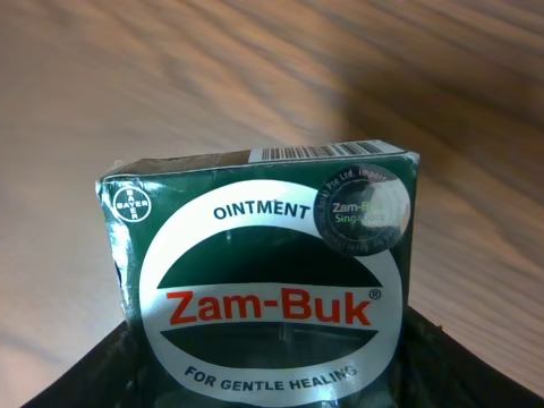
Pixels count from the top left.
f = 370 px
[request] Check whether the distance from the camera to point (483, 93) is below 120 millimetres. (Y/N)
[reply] N
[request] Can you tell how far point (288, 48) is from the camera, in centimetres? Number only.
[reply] 17.3
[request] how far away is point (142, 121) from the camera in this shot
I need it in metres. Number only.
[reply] 0.197
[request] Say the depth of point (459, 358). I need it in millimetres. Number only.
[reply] 64
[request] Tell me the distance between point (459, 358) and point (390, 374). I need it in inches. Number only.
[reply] 0.5
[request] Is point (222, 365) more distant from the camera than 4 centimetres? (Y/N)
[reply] Y
